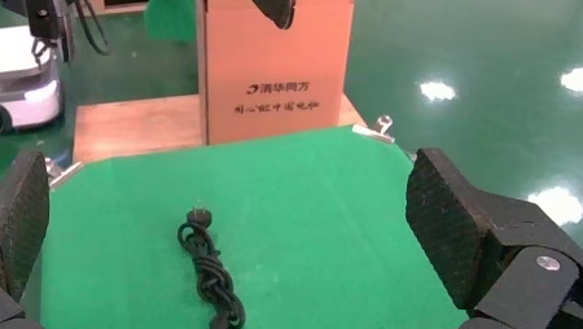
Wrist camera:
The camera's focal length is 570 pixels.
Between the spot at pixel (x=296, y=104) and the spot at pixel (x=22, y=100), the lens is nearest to the spot at pixel (x=296, y=104).
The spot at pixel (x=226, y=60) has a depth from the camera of 1.59 m.
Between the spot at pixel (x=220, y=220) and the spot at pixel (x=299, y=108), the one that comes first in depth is the spot at pixel (x=220, y=220).
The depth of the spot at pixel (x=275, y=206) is 0.85 m.
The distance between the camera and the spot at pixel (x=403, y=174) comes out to 0.93 m.
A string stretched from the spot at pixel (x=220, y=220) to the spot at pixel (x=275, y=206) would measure 0.09 m.
